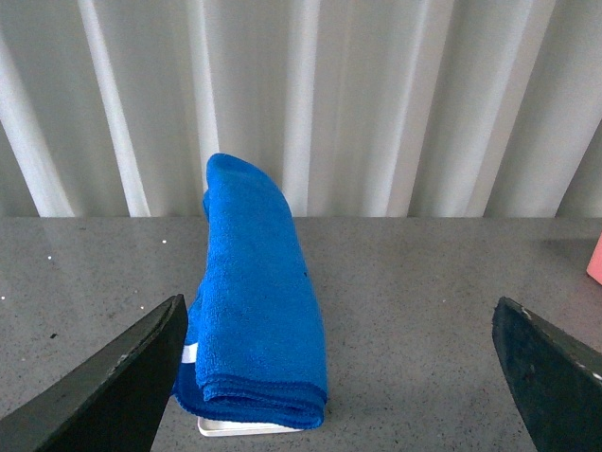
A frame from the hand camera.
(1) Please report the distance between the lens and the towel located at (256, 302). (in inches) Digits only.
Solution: 12.6
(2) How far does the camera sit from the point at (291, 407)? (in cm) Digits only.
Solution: 28.0
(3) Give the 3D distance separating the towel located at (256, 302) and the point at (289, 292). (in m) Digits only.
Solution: 0.037
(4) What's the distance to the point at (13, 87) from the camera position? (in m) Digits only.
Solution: 0.554
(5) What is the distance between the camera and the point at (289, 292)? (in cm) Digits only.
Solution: 34.6
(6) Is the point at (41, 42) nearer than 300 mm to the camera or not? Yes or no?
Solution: no
